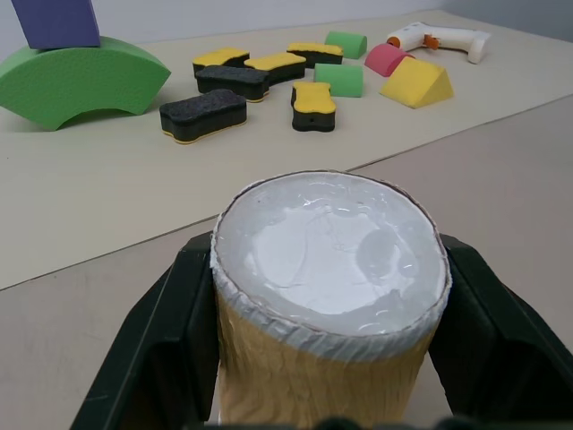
Find the difference in distance from the camera, the surface at (344, 133) versus the surface at (490, 296).
(A) 9.0 inches
(B) 5.3 inches
(C) 3.1 inches
Answer: (A)
Find the difference in distance from the camera, the surface at (477, 210) versus the surface at (272, 352).
(A) 10.6 inches
(B) 6.2 inches
(C) 18.2 inches
Answer: (B)
Find the difference in distance from the camera, the surface at (393, 176) versus the surface at (363, 290).
(A) 10.1 inches
(B) 14.3 inches
(C) 7.1 inches
Answer: (C)
The surface at (490, 296) to the surface at (363, 290), how far?
Answer: 1.0 inches
depth from camera for the surface at (35, 71)
(A) 19.5 inches
(B) 10.0 inches
Answer: (B)
